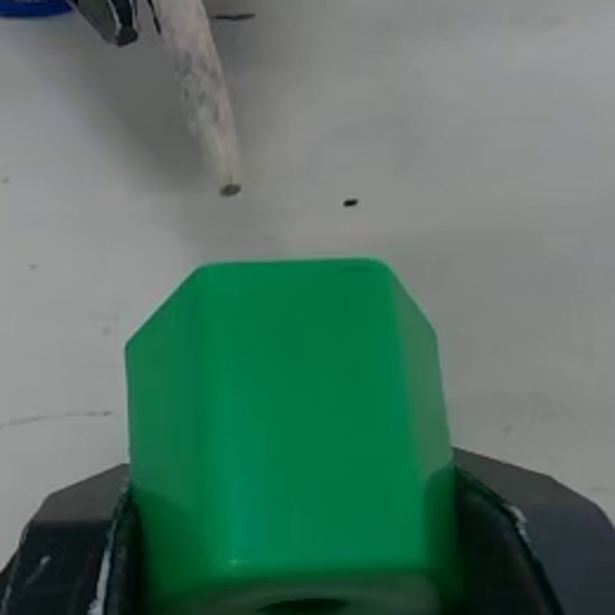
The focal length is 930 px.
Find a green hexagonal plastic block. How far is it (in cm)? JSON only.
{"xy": [289, 438], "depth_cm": 7.7}
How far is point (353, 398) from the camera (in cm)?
8.0
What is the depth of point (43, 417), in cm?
10.6
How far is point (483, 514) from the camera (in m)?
0.08
